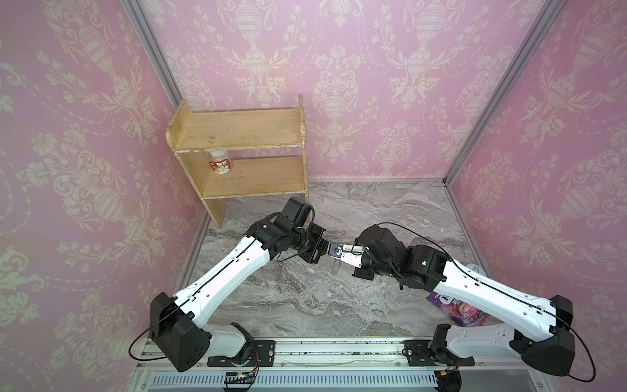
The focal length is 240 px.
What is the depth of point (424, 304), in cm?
84.6
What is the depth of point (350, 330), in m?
0.792
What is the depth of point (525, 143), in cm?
82.0
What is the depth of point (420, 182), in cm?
123.5
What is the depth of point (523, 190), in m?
0.830
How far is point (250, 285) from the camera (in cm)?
89.1
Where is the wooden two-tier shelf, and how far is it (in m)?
(247, 153), 1.157 m
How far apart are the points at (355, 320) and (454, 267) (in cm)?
45.9
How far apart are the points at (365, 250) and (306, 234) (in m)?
0.171
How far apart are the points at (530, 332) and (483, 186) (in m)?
0.753
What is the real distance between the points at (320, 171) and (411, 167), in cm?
46.0
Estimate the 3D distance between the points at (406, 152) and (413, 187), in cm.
18.3
